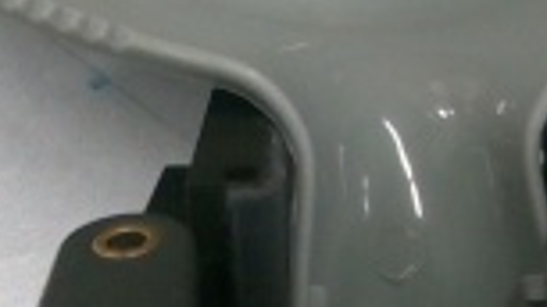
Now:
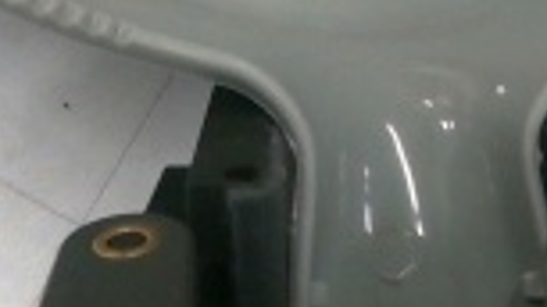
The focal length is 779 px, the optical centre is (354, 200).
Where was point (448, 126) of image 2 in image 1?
moved
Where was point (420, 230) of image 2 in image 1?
moved
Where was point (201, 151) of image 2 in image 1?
on the gripper
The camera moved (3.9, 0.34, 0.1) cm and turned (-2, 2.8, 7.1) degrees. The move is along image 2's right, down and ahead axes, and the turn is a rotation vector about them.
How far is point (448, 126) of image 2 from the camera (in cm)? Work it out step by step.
Match in image 1: it moved, so can't triangulate
Depth by eye ~ 9.7 cm
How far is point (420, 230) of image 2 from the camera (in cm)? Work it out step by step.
Match in image 1: it moved, so can't triangulate
Depth by eye ~ 9.2 cm
